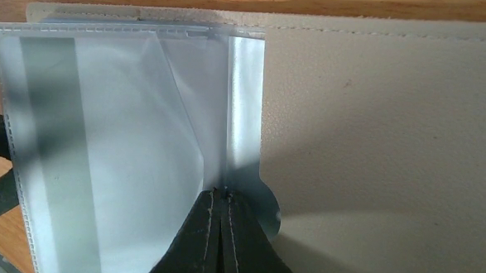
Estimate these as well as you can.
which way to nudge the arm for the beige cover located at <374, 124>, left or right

right

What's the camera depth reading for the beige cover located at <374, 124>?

around 0.064 m

